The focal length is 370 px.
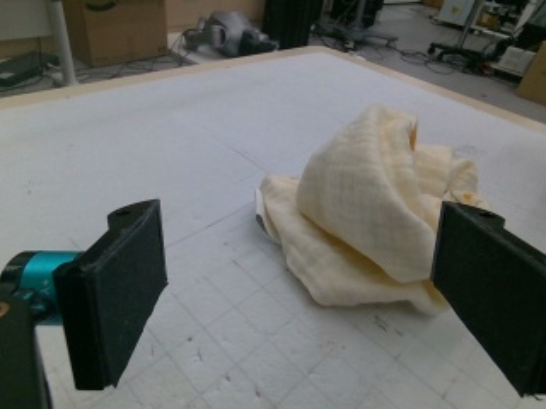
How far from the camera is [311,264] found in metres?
0.20

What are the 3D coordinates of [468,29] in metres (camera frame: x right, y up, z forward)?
(1.790, 1.607, 3.425)

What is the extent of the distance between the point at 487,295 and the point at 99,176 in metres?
0.25

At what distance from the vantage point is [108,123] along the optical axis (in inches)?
12.60

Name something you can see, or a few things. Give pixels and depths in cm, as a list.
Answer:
- cloth (369,212): 17.5 cm

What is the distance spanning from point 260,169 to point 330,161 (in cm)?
10.8

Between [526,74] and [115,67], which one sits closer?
[115,67]

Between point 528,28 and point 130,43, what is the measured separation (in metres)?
2.96

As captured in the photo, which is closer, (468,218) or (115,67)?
(468,218)

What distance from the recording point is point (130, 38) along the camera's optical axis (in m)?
2.19

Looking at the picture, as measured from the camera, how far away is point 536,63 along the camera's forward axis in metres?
2.57

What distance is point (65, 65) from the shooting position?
5.520 ft

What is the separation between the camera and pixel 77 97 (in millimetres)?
353

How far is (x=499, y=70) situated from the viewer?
3007 mm

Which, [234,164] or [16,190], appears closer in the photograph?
[16,190]

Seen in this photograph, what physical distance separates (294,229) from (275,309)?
4.7cm

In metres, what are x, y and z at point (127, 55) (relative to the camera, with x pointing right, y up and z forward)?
(-0.891, 0.911, 2.223)

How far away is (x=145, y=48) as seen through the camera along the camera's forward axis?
7.524ft
